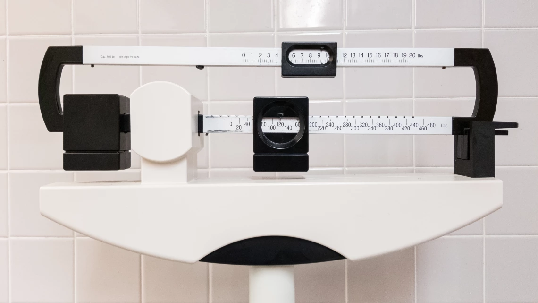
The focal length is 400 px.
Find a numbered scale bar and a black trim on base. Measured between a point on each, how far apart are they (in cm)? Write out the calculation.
Numbered scale bar: pixel (268, 56), depth ~ 46.2 cm
Black trim on base: pixel (272, 252), depth ~ 43.1 cm
Offset across the image ~ 21.8 cm
Depth offset = 46.2 - 43.1 = 3.1 cm
Total distance = sqrt(offset across the image**2 + depth offset**2) = sqrt(21.8**2 + 3.1**2) = 22.0 cm
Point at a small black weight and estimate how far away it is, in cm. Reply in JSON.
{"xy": [96, 132], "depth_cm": 43.1}
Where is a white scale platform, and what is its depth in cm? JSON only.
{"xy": [273, 212], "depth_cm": 42.5}
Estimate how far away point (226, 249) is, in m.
0.429
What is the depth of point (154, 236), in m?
0.423
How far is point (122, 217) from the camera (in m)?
0.422
